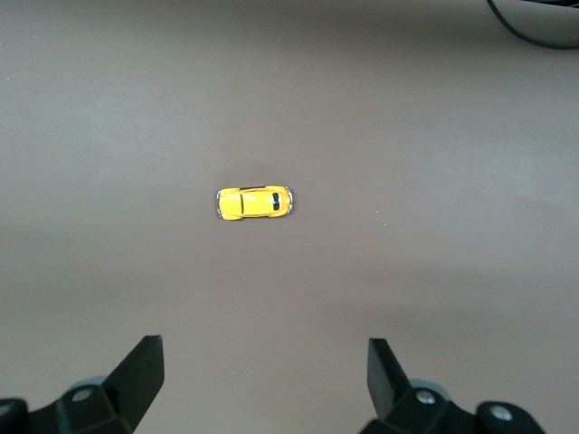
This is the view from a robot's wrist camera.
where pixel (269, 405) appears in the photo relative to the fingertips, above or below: Below.
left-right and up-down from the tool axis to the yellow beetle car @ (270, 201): 0.7 inches to the left, then 1.7 inches up.
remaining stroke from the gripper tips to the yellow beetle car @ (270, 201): 13.8 inches.
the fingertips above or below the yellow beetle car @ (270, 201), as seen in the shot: Below.
